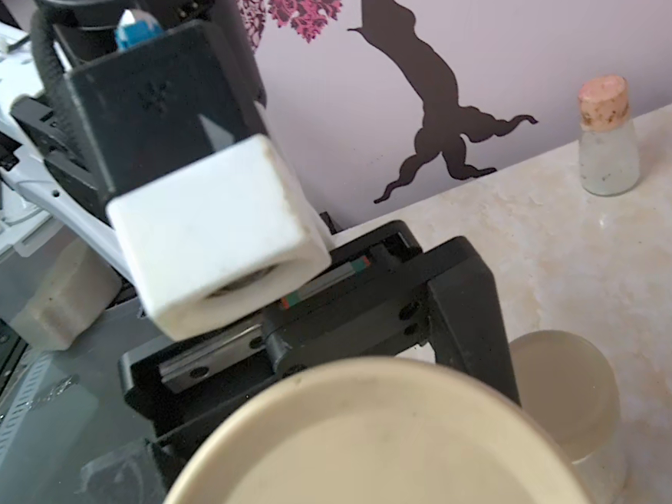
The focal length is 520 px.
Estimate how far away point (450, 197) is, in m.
0.700
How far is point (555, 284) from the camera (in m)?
0.535
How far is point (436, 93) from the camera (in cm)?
69.3
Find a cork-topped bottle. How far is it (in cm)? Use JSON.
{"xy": [607, 143], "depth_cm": 55.4}
